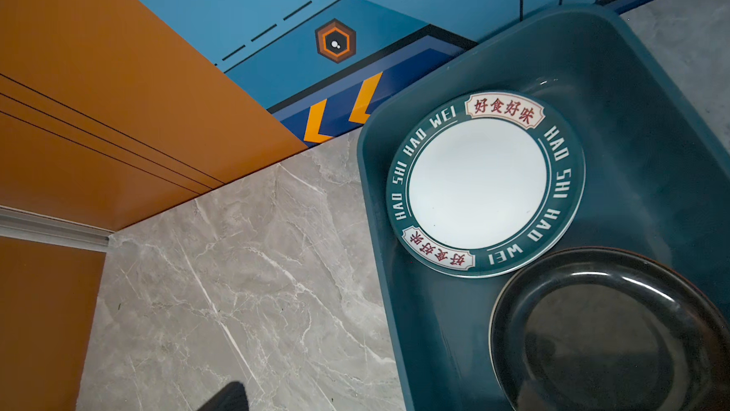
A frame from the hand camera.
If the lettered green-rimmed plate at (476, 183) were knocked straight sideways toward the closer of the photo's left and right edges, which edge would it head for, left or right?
Right.
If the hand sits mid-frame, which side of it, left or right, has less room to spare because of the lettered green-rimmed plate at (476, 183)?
Right.
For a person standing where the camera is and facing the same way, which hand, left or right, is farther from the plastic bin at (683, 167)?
Left.
